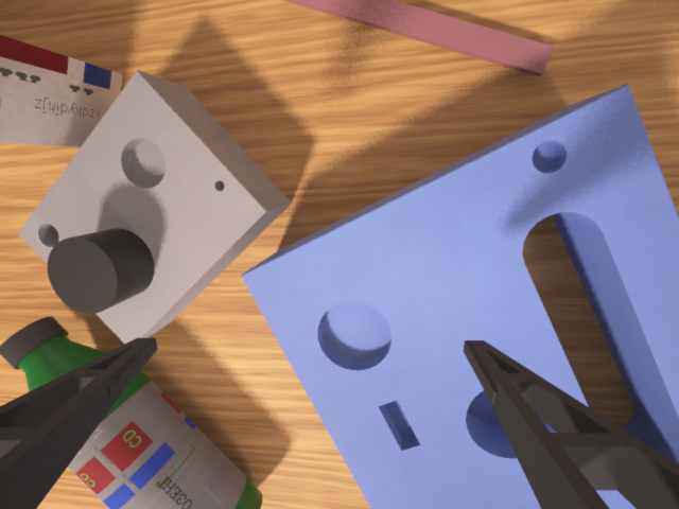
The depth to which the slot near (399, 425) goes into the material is 0.8 cm.
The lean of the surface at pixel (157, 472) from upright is 41°.
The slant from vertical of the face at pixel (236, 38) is 90°.
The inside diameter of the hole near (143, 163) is 2.3 cm.
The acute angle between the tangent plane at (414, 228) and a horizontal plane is 0°.
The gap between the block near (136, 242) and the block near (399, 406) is 1.3 cm.
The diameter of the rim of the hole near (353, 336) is 3.2 cm.
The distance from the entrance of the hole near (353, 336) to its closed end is 0.7 cm.
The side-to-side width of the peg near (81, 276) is 3.5 cm.
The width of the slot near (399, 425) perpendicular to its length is 0.9 cm.
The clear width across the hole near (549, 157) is 1.1 cm.
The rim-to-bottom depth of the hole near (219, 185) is 0.4 cm.
